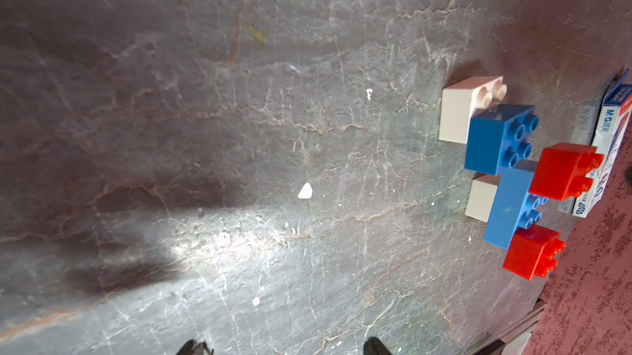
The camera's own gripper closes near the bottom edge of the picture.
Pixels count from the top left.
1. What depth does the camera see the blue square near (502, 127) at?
14.8 cm
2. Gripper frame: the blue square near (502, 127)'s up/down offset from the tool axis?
5.9 cm up
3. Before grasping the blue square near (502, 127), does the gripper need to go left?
no
